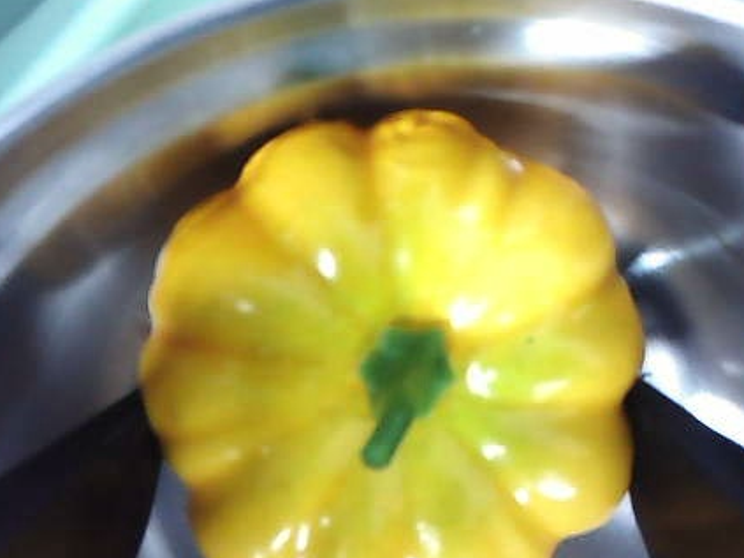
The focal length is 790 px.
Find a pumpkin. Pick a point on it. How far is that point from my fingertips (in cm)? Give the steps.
Where the fingertips would meet: at (395, 408), depth ≈ 12.3 cm
Pumpkin: at (401, 368), depth ≈ 9.6 cm
Forward = object depth − fingertip depth = 9.6 − 12.3 = -2.7 cm
Right of the fingertips ≈ 0.1 cm
Down from the fingertips ≈ -1.1 cm
Distance = √(forward² + right² + down²) = √((-2.7)² + 0.1² + (-1.1)²) = 2.9 cm
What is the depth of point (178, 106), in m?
0.11
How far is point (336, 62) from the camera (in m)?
0.11
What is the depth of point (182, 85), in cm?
10.3
